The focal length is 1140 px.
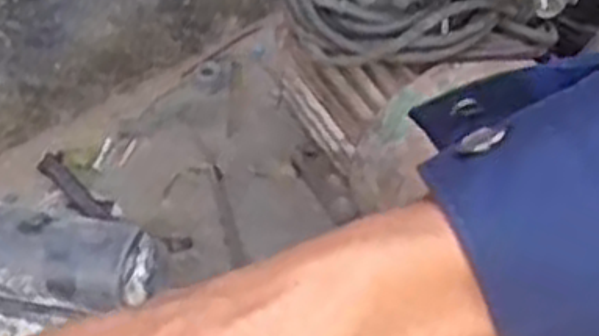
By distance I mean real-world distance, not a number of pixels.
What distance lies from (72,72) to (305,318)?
32.40 inches

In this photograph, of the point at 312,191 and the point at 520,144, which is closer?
the point at 520,144

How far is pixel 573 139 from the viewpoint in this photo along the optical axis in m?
0.300

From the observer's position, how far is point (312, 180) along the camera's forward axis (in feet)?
3.264

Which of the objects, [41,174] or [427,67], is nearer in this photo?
[427,67]

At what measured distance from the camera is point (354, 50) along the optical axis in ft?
2.666

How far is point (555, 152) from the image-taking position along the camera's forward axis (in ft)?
0.980

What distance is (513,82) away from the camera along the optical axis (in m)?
0.367

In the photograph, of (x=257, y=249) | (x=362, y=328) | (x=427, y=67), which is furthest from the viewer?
(x=257, y=249)

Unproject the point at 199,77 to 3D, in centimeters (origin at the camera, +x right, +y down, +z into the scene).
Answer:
(-9.5, -8.7, 109.7)

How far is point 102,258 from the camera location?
0.692 meters

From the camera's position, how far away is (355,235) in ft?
0.938

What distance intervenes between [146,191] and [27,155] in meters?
0.127

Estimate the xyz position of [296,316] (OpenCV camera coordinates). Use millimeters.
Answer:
(-1, 35, 276)

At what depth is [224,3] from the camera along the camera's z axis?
1.122 m

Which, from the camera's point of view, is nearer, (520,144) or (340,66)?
(520,144)

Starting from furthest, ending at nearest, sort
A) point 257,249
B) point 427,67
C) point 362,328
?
1. point 257,249
2. point 427,67
3. point 362,328

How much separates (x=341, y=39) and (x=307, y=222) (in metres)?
0.211

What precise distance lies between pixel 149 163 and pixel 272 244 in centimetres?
15.9

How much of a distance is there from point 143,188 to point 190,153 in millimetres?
55

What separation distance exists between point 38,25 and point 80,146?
4.58 inches

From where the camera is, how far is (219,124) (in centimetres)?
106.7

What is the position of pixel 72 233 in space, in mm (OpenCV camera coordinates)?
(-137, 39, 705)
